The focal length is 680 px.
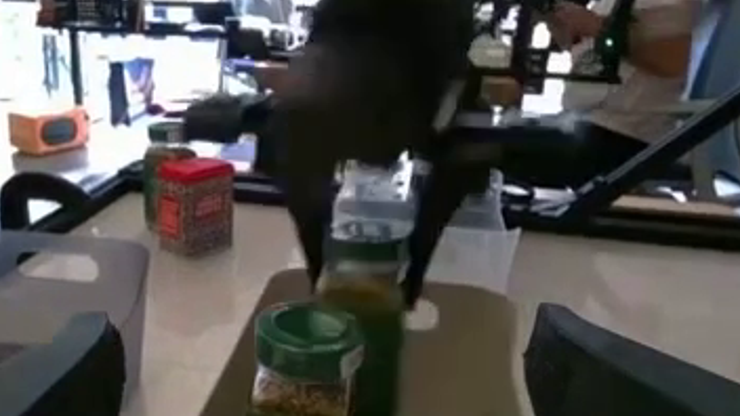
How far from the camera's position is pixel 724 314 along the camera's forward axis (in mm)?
595

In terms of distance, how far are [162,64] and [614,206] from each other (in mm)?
3971

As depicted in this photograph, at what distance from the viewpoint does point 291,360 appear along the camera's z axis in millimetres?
257

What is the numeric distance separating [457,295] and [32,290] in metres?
0.272

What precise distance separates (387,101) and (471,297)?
7.17 inches

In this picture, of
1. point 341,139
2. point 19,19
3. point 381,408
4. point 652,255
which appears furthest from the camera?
point 19,19

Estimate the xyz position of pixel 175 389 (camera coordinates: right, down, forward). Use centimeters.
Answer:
(-12.3, 11.5, 41.3)

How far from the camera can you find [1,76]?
424.4 centimetres

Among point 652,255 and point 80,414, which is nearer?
point 80,414

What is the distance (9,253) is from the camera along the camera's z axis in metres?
0.413

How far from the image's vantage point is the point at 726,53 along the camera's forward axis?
8.079ft

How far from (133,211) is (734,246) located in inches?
24.77

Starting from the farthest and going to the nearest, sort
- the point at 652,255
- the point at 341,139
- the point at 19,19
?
the point at 19,19, the point at 652,255, the point at 341,139

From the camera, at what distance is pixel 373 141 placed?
247 mm

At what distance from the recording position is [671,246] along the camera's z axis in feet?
2.446

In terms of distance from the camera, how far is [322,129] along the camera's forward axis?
9.76 inches

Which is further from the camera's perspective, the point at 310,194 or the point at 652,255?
the point at 652,255

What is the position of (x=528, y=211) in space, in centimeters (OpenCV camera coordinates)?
(16.6, 0.4, 76.8)

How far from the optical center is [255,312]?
356 millimetres

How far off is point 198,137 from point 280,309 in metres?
0.098

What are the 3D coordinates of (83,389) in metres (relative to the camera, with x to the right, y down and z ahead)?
(-0.036, 0.023, 0.080)

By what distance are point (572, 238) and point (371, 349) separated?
46.2 centimetres

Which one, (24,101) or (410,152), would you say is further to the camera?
(24,101)
